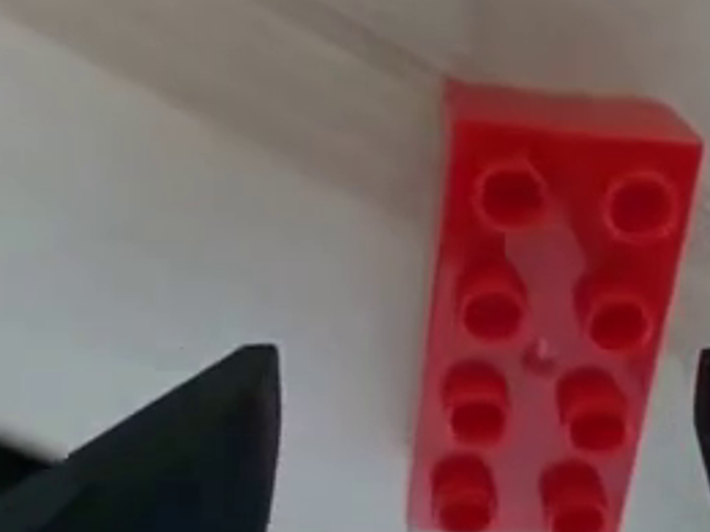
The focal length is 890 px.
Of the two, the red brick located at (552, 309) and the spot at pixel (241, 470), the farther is the red brick located at (552, 309).
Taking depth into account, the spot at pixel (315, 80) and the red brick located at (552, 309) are 4.7 cm apart.
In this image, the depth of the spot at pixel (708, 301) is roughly 13.8 cm.
